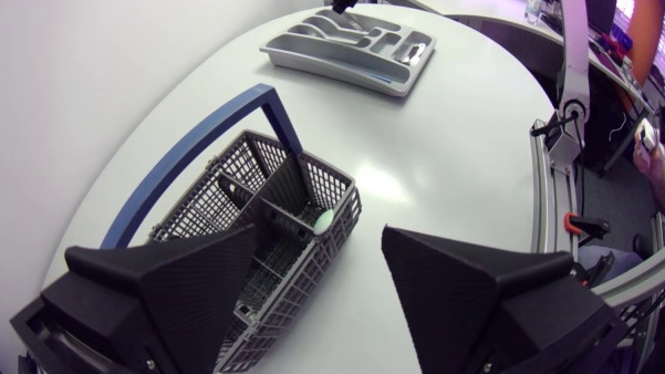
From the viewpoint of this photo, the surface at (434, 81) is 47.6cm away.
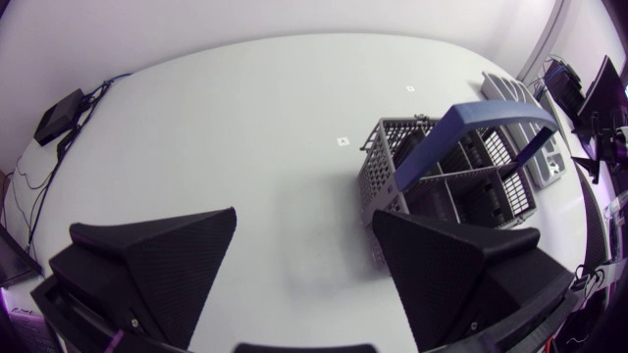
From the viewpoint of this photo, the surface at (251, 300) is 22.3cm away.
